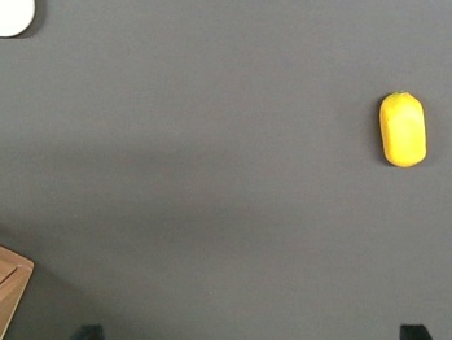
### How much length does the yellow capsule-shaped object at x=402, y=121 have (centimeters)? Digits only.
8.0

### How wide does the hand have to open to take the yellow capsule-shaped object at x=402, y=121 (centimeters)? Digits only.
4.2

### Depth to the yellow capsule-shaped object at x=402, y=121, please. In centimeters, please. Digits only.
51.9

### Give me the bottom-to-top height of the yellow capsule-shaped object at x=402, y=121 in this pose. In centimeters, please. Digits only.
3.9

